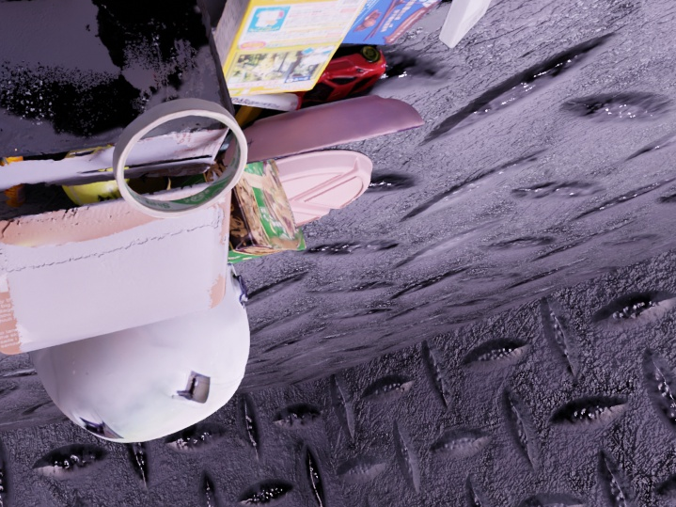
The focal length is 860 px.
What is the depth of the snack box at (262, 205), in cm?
93.1
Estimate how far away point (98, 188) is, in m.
0.783
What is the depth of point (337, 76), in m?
0.758
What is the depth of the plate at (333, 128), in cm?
82.1
